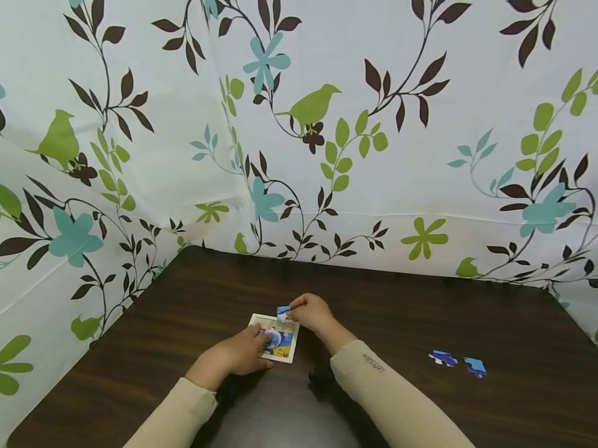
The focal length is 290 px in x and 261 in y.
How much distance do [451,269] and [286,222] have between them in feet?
1.409

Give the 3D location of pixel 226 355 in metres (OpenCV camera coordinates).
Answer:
(-0.115, 0.231, 0.443)

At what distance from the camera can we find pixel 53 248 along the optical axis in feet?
1.371

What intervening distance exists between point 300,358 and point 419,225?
40.6 cm

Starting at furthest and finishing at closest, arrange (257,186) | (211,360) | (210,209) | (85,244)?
(210,209), (257,186), (85,244), (211,360)

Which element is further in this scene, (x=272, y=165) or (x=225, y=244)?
(x=225, y=244)

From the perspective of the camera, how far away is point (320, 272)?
826mm

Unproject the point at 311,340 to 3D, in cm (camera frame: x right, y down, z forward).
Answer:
(2.6, 27.5, 61.3)

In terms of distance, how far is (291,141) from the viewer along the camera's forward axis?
0.550 metres

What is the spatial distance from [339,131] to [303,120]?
0.069 meters

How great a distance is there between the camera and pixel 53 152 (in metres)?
0.369

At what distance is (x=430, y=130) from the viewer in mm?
533

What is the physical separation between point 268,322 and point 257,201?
0.991 feet

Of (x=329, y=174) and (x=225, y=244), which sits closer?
(x=329, y=174)

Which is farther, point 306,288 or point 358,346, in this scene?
point 306,288

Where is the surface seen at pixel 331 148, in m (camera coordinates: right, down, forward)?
(0.062, -0.161, 0.554)

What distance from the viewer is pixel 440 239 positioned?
68.1cm

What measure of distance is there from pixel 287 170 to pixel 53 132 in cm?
38.7

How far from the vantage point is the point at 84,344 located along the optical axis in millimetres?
528

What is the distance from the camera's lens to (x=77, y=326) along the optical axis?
500 mm

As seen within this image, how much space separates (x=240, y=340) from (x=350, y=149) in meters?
0.441

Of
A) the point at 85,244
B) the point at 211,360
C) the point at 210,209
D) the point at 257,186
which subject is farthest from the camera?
the point at 210,209

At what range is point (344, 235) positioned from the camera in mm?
692
